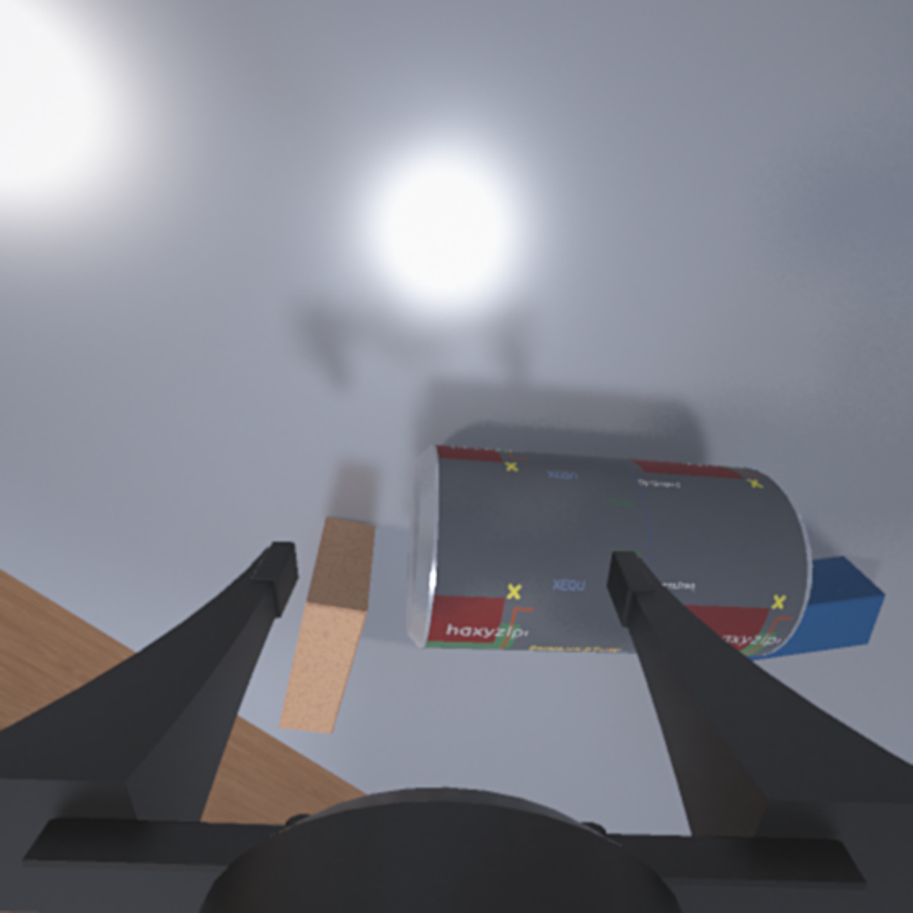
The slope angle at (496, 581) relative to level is 21°.
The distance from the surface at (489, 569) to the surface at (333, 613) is 6cm.
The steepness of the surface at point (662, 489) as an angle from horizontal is 75°.
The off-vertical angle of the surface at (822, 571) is 0°.
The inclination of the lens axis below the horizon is 61°.
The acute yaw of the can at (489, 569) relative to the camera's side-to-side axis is 7°.
